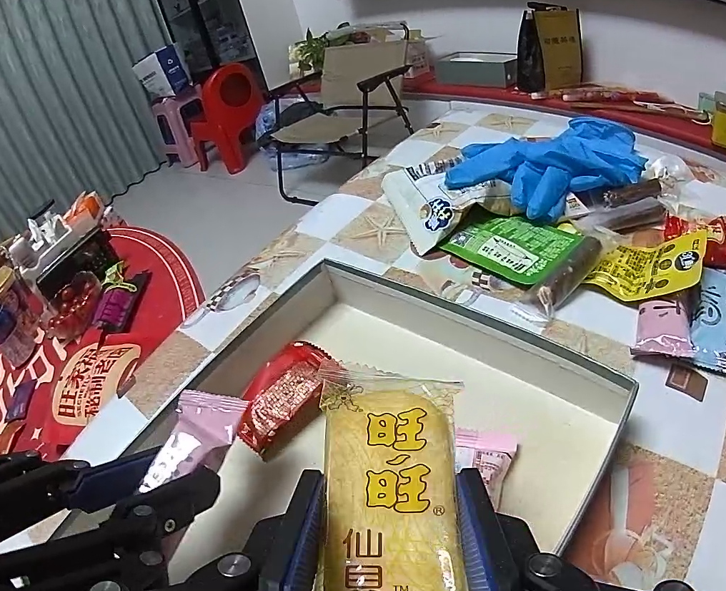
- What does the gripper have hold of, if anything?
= A yellow packaged rice cracker
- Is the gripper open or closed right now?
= Closed around an object
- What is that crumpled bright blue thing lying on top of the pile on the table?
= Blue disposable gloves
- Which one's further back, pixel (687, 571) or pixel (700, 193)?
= pixel (700, 193)
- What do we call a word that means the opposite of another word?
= A word with the opposite meaning is called an antonym.
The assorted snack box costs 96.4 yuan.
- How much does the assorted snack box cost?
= 96.4 yuan
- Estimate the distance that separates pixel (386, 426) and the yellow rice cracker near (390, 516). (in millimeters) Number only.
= 27
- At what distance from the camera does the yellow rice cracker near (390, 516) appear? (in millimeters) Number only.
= 99
